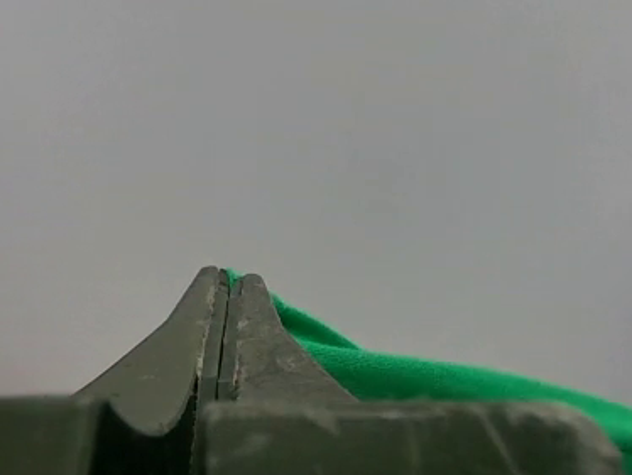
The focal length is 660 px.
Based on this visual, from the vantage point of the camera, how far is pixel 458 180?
79.2 centimetres

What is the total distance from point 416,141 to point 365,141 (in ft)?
0.196

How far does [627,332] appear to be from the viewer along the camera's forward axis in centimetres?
95.8

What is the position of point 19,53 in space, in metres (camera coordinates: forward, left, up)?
(0.621, 0.292, 0.181)

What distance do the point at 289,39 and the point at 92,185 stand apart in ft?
0.857

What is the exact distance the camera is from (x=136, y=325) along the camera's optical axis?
785mm

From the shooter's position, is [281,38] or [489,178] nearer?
[281,38]

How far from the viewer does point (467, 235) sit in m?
0.829

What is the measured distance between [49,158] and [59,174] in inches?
0.83

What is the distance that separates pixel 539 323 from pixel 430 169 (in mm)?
290

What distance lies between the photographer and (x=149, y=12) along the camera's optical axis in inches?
24.95

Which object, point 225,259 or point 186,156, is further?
point 225,259

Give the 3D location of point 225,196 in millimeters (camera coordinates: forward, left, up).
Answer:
(736, 102, 46)

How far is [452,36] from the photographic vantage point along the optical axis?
0.716 meters

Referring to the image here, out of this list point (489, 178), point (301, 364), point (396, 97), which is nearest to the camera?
point (301, 364)

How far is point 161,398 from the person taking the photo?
7.7 centimetres

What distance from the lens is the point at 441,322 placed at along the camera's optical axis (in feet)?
2.881

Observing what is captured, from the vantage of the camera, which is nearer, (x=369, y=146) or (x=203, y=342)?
(x=203, y=342)

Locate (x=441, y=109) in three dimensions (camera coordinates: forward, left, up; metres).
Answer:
(0.749, -0.140, 0.144)

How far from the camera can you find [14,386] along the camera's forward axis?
2.558 feet

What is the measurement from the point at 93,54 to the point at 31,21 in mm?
66

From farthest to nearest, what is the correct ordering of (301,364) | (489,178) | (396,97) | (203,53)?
(489,178) → (396,97) → (203,53) → (301,364)

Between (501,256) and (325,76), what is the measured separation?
33.1cm
